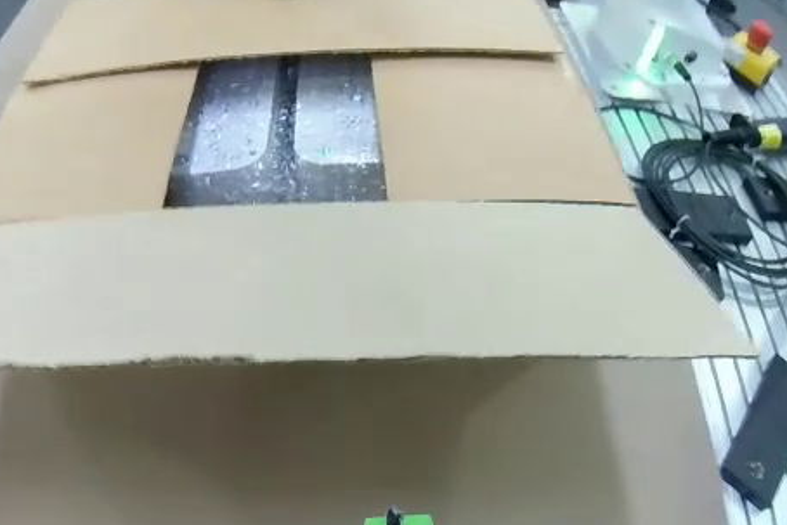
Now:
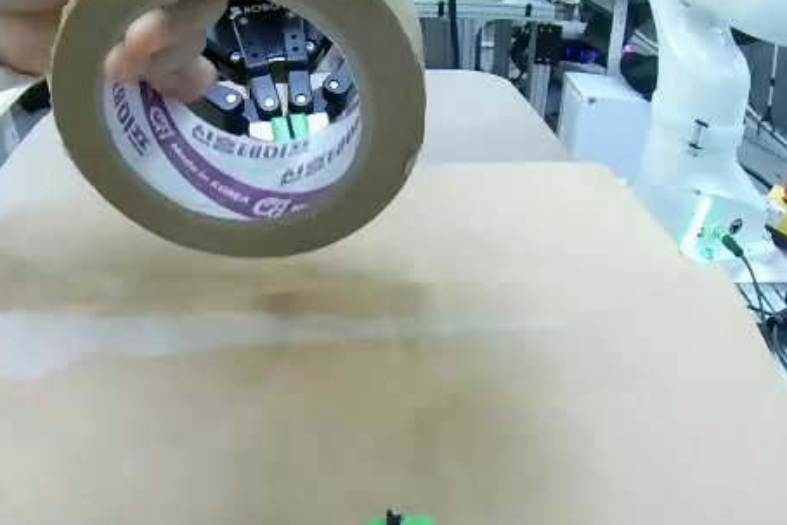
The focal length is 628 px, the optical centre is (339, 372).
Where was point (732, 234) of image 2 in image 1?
[685, 63]
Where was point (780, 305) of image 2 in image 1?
[724, 128]
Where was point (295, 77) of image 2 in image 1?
out of view
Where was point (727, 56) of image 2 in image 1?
out of view
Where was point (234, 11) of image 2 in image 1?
out of view
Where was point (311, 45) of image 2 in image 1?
out of view
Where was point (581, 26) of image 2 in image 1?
out of view
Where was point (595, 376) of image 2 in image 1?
[462, 98]
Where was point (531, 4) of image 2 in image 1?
out of view
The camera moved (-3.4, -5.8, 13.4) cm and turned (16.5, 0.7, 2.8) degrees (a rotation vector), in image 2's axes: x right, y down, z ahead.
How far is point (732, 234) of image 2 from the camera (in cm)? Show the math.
Same point in image 1: (685, 63)
Lens distortion: too large to triangulate
Estimated depth ≈ 64.4 cm
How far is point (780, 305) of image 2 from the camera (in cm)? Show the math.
Same point in image 1: (724, 128)
Lens distortion: too large to triangulate
Estimated depth ≈ 61.5 cm
